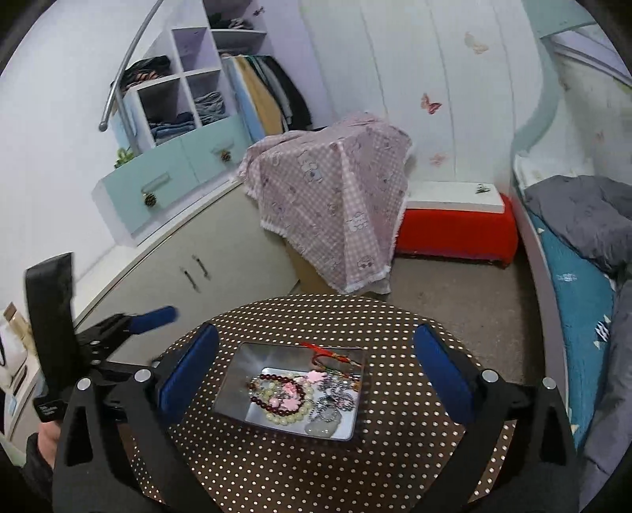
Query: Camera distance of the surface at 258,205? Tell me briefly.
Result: The camera is separated from the surface at 258,205 by 42.9 inches.
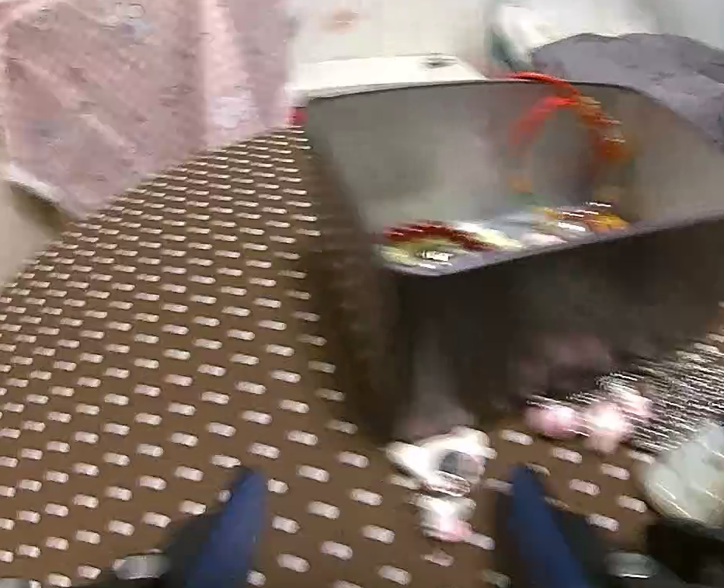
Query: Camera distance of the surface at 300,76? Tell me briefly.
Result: The camera is separated from the surface at 300,76 by 52.1 inches.
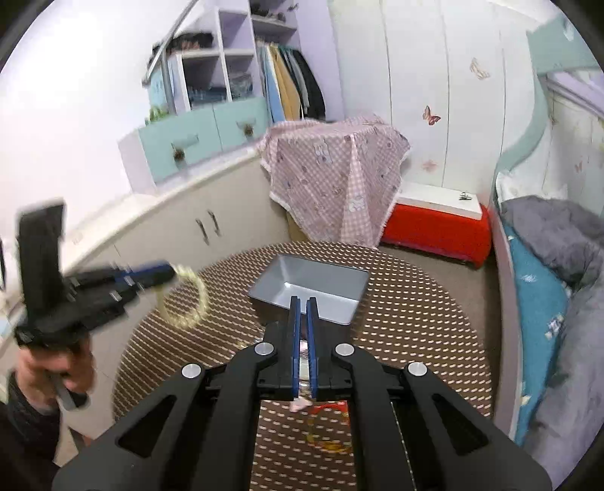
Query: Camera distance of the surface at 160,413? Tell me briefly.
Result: The camera is separated from the surface at 160,413 by 1.8 inches.
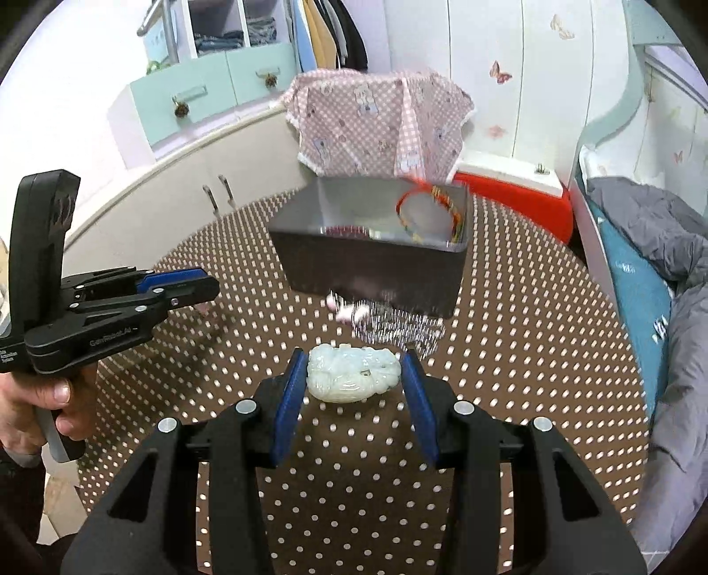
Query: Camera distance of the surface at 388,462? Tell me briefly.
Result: The camera is separated from the surface at 388,462 by 5.3 inches.
